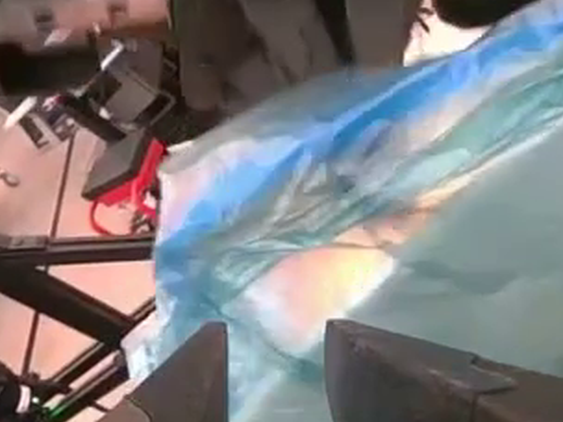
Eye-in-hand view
Depth estimate for point 436,302, please.
Answer: about 4.6 inches
What's the range from the camera to point 213,37?
Answer: about 6.5 inches
Estimate how far from the lens point 125,308 is.
Answer: about 27.1 inches
What is the distance between the camera and point 41,37?
Answer: about 6.6 inches
How far into the scene is point 387,17, counting from the camera?
Answer: about 6.0 inches
In this picture, how far from the camera is point 273,104?
Answer: about 6.0 inches
Let me check the distance from point 387,17 to point 125,308.
Answer: about 23.6 inches
